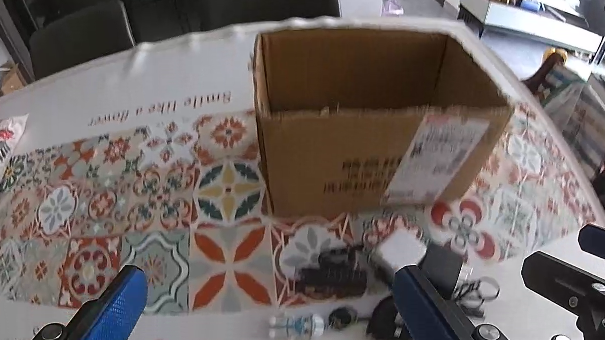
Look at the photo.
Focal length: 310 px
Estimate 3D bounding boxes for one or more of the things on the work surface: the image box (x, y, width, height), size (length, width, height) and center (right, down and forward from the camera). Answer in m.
brown cardboard box: [254, 29, 258, 188]; [0.246, 0.156, 0.157]; [0.081, -0.054, 0.330] m

